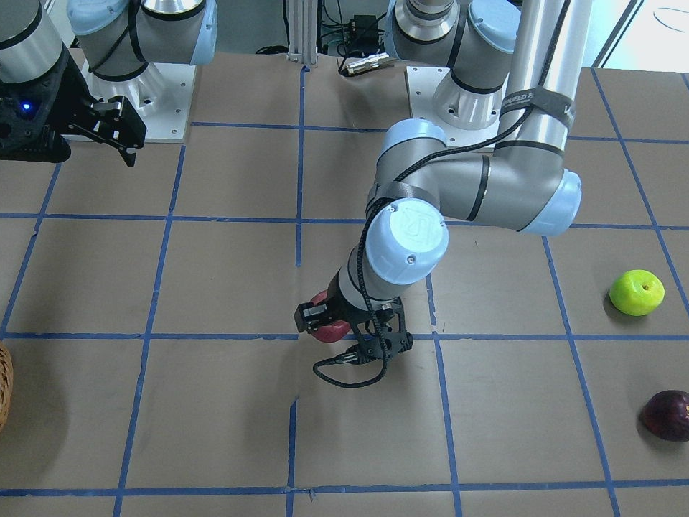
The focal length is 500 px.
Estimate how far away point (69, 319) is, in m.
0.849
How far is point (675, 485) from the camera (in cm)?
76.4
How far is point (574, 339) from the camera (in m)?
0.871
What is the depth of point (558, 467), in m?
0.767
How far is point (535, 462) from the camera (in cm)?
76.9
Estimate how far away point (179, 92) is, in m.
1.106
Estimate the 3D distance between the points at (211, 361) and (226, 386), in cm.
5.1
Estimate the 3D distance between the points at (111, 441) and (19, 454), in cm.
13.1
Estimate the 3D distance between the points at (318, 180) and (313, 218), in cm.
9.4
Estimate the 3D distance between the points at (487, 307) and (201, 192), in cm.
59.2
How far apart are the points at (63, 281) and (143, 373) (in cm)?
23.6
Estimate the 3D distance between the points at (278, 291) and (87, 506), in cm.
43.0
